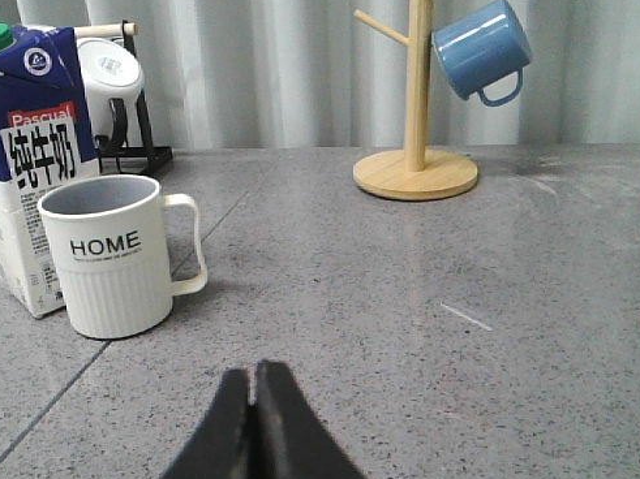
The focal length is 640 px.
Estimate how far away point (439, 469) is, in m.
0.315
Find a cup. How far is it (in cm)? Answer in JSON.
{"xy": [103, 221], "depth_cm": 41.2}
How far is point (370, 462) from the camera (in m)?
0.324
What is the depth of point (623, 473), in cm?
30.3
